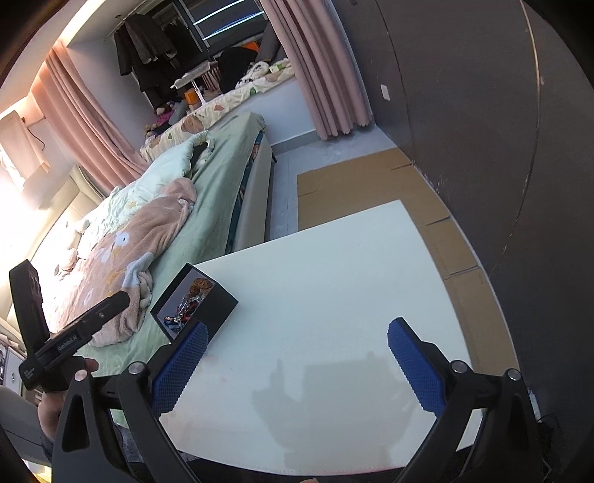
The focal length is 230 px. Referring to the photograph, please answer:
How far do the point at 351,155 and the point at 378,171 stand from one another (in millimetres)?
294

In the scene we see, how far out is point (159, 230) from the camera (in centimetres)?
59.1

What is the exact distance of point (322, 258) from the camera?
1.134 ft

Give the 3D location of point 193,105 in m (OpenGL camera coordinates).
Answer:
(-0.851, 1.239, -1.454)

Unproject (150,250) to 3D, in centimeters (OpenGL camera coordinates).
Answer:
(-39.1, 1.2, -52.4)

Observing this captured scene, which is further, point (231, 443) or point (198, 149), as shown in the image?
point (198, 149)

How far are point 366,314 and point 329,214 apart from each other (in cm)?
86.2

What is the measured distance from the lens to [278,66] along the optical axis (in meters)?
1.223

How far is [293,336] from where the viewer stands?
28.4 centimetres

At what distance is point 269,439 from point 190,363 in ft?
0.675

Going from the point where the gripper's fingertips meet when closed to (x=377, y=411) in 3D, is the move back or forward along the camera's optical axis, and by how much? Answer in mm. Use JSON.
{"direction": "forward", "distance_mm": 57}

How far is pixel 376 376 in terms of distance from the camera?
0.212 m

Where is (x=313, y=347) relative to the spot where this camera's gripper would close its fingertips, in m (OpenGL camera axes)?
(0.020, -0.077, -0.135)

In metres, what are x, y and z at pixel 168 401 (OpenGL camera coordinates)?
(-0.049, -0.056, -0.063)

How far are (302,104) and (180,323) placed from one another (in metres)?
1.676

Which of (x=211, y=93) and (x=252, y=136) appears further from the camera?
(x=211, y=93)

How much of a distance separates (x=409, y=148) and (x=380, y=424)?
4.131ft

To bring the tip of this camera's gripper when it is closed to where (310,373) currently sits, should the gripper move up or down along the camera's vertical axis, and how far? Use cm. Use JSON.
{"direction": "down", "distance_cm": 10.3}

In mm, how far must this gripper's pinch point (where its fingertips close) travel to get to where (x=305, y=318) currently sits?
172

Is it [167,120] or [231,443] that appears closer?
[231,443]

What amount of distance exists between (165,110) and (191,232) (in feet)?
7.896

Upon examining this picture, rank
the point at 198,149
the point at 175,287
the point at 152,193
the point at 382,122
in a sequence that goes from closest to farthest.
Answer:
1. the point at 175,287
2. the point at 152,193
3. the point at 198,149
4. the point at 382,122

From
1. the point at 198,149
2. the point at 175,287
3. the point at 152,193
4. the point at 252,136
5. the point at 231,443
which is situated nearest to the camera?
the point at 231,443

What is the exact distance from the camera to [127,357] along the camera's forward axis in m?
0.365

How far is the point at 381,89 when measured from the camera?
3.298 feet

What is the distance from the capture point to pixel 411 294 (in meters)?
0.252

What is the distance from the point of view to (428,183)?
3.109 ft
